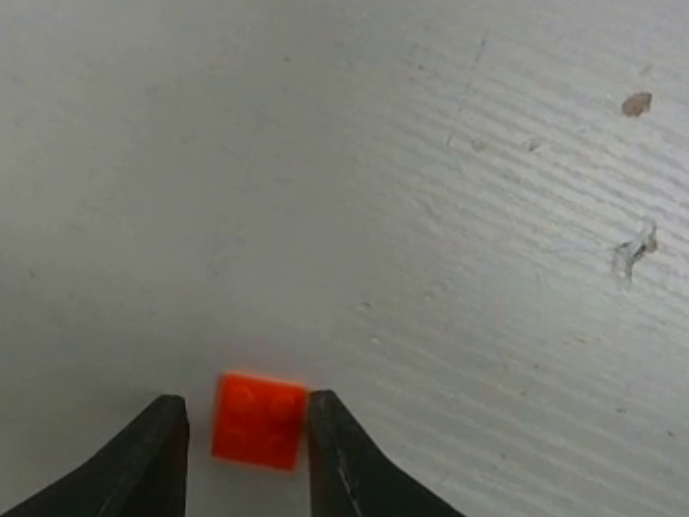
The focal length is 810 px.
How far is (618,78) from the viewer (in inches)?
6.10

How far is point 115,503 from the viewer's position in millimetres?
89

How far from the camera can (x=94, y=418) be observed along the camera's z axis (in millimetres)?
152

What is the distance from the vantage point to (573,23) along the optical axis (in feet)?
0.510

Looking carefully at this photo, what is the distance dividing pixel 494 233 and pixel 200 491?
0.244 feet

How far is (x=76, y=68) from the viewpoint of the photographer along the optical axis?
15.5 centimetres

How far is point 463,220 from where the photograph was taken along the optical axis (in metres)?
0.154

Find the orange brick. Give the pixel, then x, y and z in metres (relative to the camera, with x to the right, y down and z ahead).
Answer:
(259, 420), at (-0.016, 0.031, 0.150)

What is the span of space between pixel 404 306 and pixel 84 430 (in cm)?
6.6

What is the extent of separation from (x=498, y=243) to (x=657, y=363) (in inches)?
1.44

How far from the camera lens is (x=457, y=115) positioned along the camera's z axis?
15.5cm

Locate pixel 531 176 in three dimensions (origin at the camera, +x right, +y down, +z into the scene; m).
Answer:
(0.034, -0.015, 0.154)

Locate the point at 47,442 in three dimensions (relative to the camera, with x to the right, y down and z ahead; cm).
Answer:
(-5.8, 3.6, 15.2)

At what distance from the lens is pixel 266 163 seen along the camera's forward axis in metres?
0.154

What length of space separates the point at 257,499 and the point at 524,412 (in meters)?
0.053
